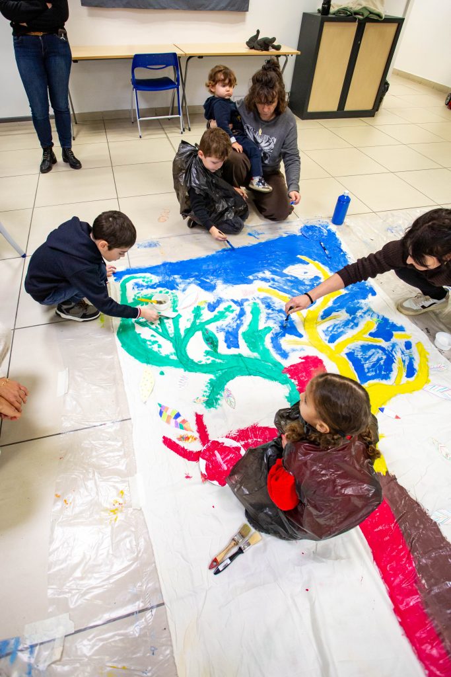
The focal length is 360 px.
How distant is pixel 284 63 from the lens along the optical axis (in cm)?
396

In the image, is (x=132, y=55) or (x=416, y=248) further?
(x=132, y=55)

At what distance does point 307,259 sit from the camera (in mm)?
2307

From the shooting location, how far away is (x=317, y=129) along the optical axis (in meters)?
4.16

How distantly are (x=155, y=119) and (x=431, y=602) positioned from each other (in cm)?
460

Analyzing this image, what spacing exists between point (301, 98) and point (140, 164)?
2.30 m

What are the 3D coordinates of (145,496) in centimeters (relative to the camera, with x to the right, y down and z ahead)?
(-28, 56, 128)

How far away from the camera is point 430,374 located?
1713 mm

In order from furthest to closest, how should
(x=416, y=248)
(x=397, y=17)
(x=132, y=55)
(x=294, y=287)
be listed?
(x=397, y=17) > (x=132, y=55) > (x=294, y=287) > (x=416, y=248)

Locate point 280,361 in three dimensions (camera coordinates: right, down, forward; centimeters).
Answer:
(26, 11, 172)

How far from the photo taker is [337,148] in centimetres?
372

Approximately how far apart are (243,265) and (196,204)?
0.51m

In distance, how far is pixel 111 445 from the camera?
1411 mm

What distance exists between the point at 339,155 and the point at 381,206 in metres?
1.06

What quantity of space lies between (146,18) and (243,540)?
457 cm

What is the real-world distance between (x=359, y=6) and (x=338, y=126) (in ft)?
3.54

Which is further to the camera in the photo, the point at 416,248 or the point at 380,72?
the point at 380,72

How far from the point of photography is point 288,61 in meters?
4.26

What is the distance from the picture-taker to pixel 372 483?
0.93m

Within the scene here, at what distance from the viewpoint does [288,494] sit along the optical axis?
1.04 metres

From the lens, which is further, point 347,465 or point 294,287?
point 294,287

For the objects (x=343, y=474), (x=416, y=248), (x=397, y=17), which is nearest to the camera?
(x=343, y=474)

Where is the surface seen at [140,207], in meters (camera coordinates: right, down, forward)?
(-0.63, -0.98, 2.71)
